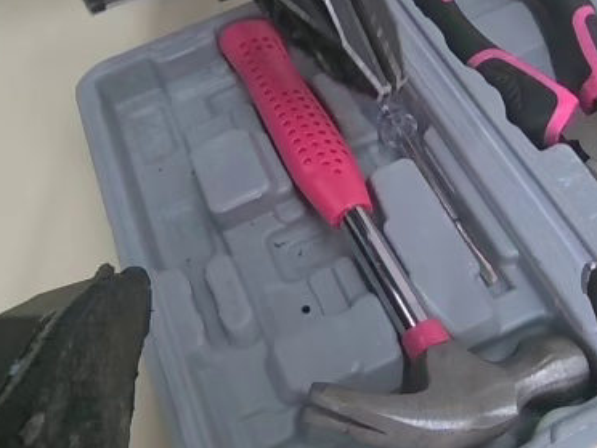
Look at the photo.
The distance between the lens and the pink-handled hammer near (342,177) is 20 cm.
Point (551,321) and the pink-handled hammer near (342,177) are 7 cm apart.
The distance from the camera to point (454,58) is 22 cm.
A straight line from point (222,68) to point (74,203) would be 8 cm long.
